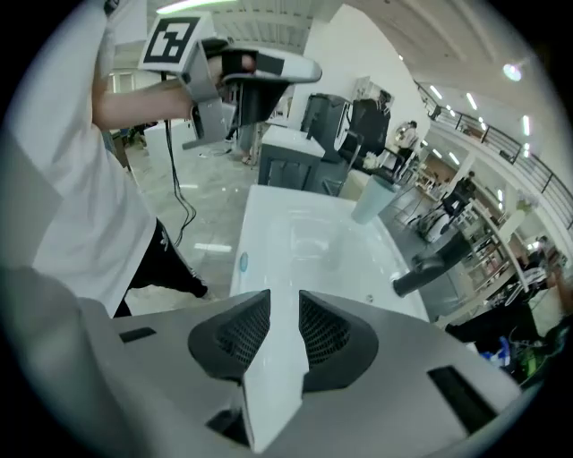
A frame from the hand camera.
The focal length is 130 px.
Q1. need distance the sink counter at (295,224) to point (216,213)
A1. 1.136 metres

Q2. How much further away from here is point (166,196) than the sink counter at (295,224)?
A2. 0.874 metres

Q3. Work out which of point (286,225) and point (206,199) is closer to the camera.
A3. point (286,225)

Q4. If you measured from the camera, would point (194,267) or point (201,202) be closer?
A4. point (194,267)

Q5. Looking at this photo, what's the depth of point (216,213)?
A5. 1.191 metres

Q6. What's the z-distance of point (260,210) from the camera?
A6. 0.297 metres

